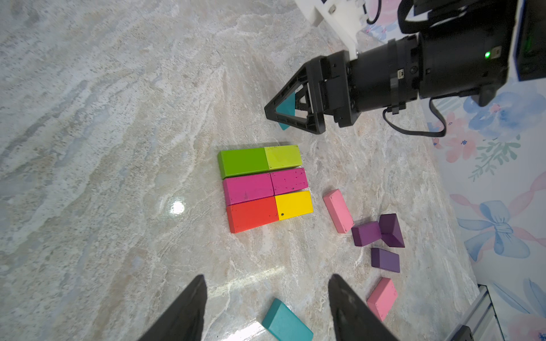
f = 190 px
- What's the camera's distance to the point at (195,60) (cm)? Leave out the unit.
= 24.8
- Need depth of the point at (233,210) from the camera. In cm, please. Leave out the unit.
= 21.4
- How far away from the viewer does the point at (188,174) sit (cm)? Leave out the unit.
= 21.3
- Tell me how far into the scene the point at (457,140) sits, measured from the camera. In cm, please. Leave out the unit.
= 58.1
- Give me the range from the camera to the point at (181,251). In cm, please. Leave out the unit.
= 19.3
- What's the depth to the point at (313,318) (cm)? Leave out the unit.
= 24.9
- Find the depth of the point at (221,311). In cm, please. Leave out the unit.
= 19.8
